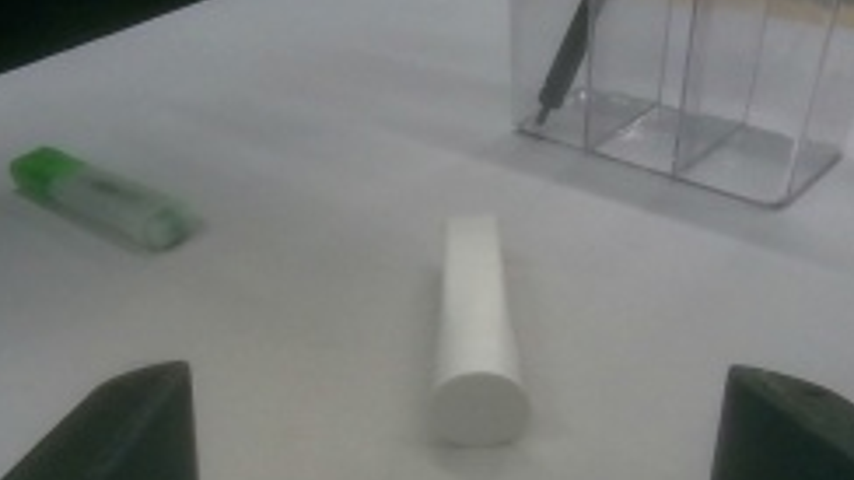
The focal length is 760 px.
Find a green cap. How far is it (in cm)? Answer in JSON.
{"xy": [43, 166], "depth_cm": 35.2}
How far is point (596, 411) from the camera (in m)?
0.215
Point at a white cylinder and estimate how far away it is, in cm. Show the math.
Pixel: (481, 401)
Opposite edges: (439, 331), (512, 331)
Size in the image = 512 - 439 = 73 px
Actual size ≈ 2.0 cm
Distance = focal length · actual size / size in the image = 760 · 2.0 / 73 = 20.8 cm
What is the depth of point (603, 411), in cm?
21.5
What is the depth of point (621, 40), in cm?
28.6
